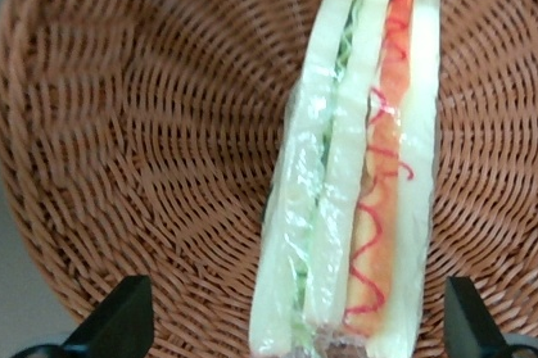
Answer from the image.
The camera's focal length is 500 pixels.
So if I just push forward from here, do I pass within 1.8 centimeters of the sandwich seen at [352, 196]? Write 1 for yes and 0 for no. 0
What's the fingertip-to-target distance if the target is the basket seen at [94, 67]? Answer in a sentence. The distance separating the basket seen at [94, 67] from the fingertips is 14.5 centimeters.
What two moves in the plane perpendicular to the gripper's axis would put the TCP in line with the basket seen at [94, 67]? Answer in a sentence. To line the gripper up with the basket seen at [94, 67] in its own frame, it should move 10.1 centimeters to the left and 6.8 centimeters up.
